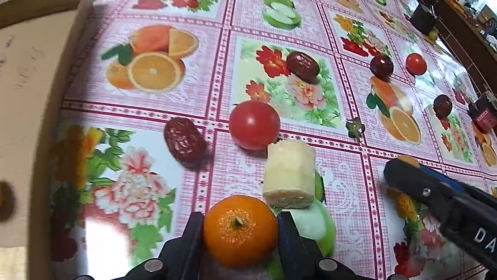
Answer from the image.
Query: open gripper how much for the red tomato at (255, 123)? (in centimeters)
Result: Approximately 3.1 cm
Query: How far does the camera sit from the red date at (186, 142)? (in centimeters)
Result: Approximately 13.5 cm
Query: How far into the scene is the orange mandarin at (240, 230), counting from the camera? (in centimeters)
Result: Approximately 9.9 cm
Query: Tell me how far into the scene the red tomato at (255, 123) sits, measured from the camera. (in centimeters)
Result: Approximately 14.1 cm
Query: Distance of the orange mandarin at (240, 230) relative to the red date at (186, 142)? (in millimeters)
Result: Approximately 61 mm
